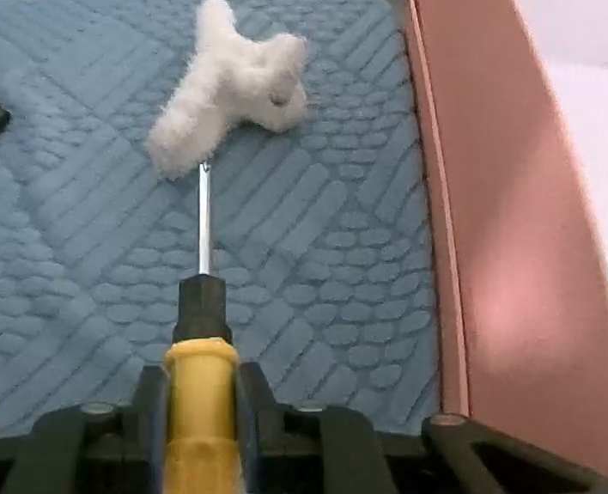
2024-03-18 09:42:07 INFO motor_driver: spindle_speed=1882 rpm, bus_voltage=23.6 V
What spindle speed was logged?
The logged spindle speed was 1882 rpm.
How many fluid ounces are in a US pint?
16 US fluid ounces
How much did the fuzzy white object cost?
Can't tell from the photo
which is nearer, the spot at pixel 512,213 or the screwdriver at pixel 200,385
The screwdriver.
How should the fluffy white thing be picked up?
Gently, with a light squeeze
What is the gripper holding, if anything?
It is holding a screwdriver by its yellow handle.
